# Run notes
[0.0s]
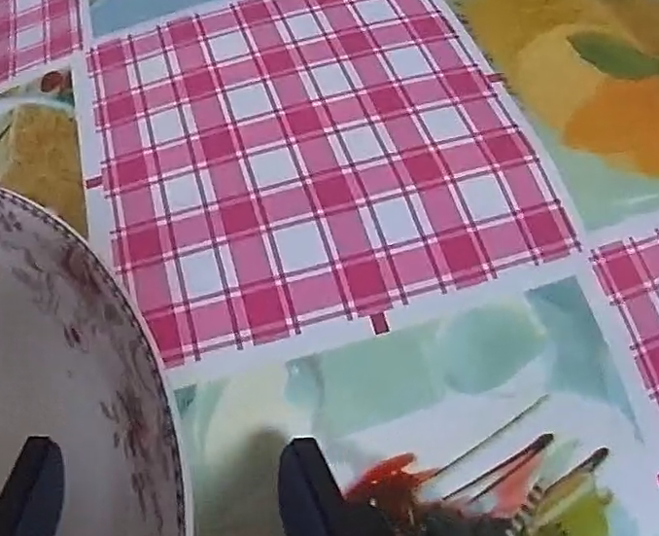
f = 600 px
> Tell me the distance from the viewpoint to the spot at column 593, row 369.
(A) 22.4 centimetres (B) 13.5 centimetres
(B) 13.5 centimetres
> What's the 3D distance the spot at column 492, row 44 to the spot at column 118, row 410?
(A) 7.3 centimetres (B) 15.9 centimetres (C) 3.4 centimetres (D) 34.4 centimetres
(B) 15.9 centimetres
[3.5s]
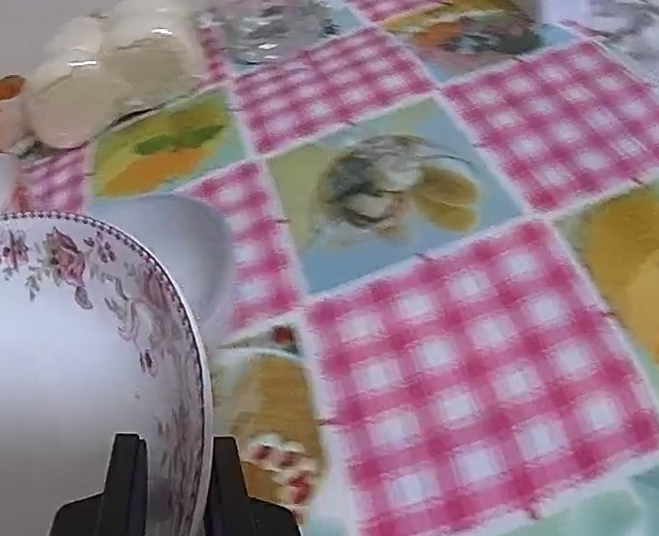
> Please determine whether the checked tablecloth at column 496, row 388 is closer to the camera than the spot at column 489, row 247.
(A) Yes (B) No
(A) Yes
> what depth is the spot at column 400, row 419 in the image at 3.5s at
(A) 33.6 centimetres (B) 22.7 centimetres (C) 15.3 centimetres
(B) 22.7 centimetres
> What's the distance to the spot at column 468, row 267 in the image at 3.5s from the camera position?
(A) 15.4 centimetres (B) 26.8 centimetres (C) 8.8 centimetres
(B) 26.8 centimetres
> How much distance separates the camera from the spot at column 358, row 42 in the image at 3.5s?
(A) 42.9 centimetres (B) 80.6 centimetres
(A) 42.9 centimetres
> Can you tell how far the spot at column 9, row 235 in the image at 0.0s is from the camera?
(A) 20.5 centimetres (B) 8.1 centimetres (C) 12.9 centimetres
(C) 12.9 centimetres
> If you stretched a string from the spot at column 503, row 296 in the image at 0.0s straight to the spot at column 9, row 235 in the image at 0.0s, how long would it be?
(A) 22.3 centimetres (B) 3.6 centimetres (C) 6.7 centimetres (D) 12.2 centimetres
(D) 12.2 centimetres
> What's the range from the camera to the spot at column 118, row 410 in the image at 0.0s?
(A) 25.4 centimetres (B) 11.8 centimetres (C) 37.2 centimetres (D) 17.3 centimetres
(B) 11.8 centimetres
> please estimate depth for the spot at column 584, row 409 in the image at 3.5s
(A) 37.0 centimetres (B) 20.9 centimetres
(B) 20.9 centimetres
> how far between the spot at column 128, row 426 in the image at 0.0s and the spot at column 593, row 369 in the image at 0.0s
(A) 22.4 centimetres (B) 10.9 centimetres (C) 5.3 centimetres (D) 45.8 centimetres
(B) 10.9 centimetres
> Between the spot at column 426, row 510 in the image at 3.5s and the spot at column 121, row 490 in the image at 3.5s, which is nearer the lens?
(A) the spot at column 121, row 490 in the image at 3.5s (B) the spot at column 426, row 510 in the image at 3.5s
(A) the spot at column 121, row 490 in the image at 3.5s
